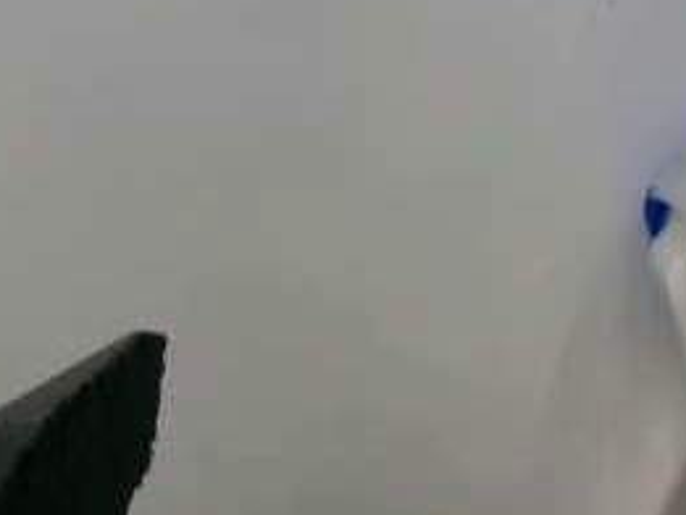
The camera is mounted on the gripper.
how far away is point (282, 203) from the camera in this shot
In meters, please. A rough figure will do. 0.42
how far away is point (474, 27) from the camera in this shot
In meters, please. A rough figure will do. 0.41
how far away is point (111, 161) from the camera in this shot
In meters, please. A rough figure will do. 0.41
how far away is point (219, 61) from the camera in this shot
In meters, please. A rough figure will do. 0.41
